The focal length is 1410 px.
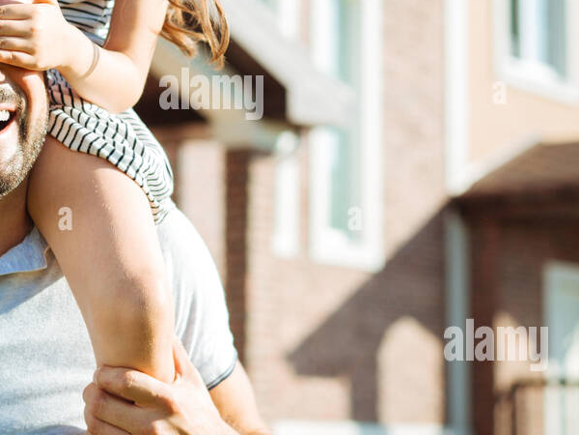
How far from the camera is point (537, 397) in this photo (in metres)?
14.0

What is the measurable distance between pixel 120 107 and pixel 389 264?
10241mm

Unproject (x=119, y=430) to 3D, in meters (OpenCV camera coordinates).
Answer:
(-0.27, 0.34, 2.24)

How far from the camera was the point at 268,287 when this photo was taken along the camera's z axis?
9.60m

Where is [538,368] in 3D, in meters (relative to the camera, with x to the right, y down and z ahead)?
(2.50, 1.51, 14.46)

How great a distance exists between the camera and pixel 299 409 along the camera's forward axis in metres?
11.4

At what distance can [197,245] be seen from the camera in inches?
109

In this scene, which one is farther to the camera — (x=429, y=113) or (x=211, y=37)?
(x=429, y=113)

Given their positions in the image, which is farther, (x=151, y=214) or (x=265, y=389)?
(x=265, y=389)

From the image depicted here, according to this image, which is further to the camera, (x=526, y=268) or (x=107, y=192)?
(x=526, y=268)

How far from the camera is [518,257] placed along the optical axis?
14254 mm

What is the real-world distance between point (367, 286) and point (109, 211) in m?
10.1

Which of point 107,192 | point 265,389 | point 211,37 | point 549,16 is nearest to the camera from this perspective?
point 107,192

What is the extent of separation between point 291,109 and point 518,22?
6773 millimetres

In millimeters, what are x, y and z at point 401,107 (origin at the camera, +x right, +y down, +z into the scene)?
(1020, -996, 12869)

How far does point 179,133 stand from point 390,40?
4.34 m

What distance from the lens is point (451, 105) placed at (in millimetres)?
13513

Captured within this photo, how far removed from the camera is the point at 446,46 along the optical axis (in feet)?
44.2

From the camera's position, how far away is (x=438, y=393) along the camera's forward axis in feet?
43.6

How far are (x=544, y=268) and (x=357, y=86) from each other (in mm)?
3447

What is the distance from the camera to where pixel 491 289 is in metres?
13.3

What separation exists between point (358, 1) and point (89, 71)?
10.2 m

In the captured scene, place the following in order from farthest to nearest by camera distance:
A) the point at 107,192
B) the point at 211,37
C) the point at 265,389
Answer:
the point at 265,389 → the point at 211,37 → the point at 107,192
